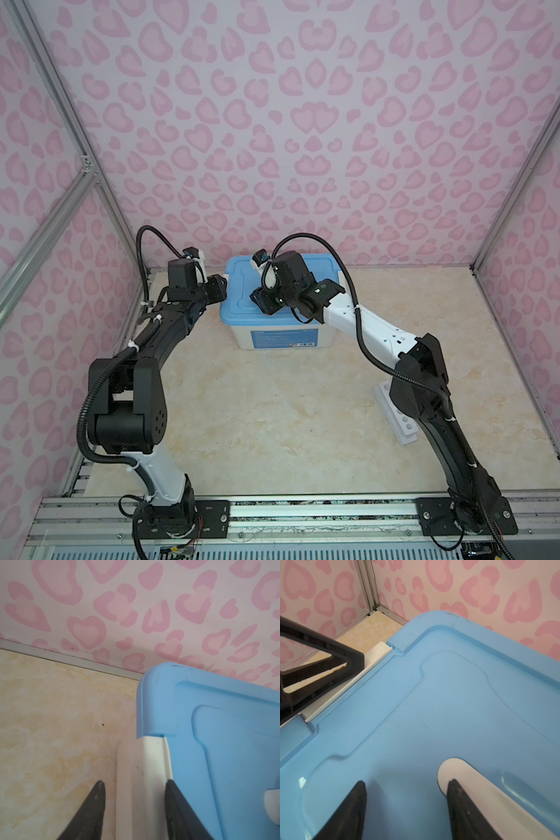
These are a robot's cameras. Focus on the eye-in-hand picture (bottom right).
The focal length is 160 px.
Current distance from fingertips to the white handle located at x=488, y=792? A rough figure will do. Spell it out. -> Five centimetres.
